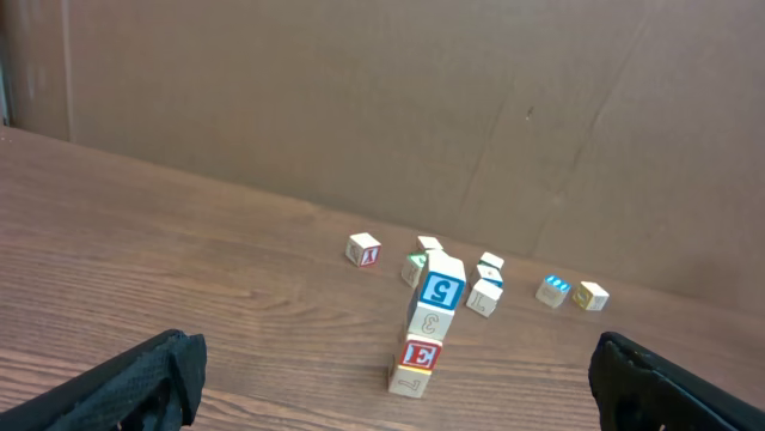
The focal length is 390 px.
From where the picture was taken, the stray cube @ x=484, y=293 is about eighteen inches away.
The segment joining the stray cube @ x=484, y=293 and the white cube @ x=490, y=259 has a length of four inches.
The depth at the J-marked cube @ x=362, y=249 is nineteen inches.
In this image, the depth of the white cube @ x=490, y=259 is roughly twenty-two inches.
